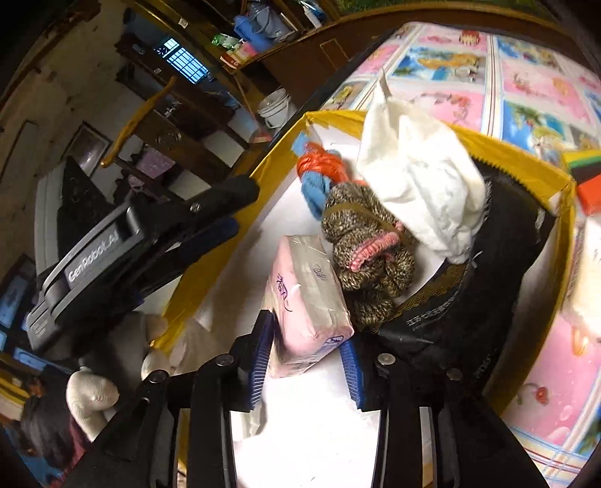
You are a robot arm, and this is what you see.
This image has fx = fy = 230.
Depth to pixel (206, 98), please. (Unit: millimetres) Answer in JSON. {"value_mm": 2329}
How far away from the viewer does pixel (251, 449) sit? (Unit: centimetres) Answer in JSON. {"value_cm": 11.3}
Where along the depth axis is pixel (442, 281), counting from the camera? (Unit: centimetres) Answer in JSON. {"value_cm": 9.9}
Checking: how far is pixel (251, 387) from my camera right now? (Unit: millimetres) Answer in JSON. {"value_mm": 68}
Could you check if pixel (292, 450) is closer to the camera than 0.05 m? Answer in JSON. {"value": false}
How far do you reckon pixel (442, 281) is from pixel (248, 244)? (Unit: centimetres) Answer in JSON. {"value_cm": 15.1}
